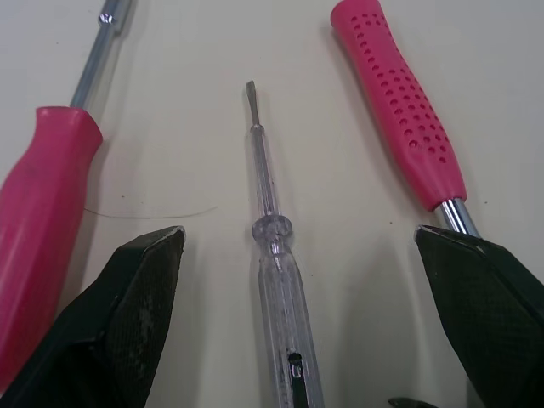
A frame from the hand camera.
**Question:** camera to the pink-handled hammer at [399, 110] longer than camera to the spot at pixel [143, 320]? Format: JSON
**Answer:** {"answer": true}

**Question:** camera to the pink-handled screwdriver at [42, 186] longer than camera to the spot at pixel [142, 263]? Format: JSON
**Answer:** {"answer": true}

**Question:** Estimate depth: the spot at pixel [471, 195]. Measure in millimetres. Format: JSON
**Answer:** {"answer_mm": 126}

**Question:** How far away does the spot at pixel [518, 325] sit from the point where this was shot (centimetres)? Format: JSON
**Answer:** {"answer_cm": 6.1}

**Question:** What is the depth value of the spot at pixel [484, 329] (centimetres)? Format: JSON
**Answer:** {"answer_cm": 6.9}

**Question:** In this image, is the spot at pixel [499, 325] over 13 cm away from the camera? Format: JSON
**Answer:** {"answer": false}

